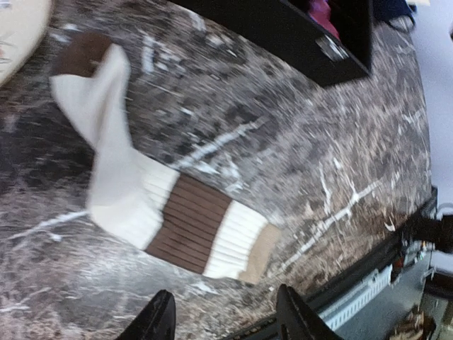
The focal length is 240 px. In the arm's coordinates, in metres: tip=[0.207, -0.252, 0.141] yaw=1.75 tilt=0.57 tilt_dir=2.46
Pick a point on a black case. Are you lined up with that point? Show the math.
Black case: at (277, 25)
Where the gripper would land: (160, 225)
Offset right in the image ≈ 0.103 m
Offset up in the image ≈ 0.185 m
Image right, in the arm's axes = (cos(yaw), sin(yaw)) = (cos(1.75), sin(1.75)) = (-0.178, 0.984)
Image up, in the arm's axes = (-sin(yaw), cos(yaw)) = (-0.984, -0.178)
Move = offset right × image right + offset up × image up = 0.103 × (-0.178, 0.984) + 0.185 × (-0.984, -0.178) = (-0.200, 0.068) m
New position = tip + move = (0.207, -0.252) + (-0.200, 0.068) = (0.007, -0.184) m
Length of the move = √((-0.200)² + 0.068²) = 0.211 m
Lined up (within 0.02 m)? 0.211 ≥ 0.02, so no
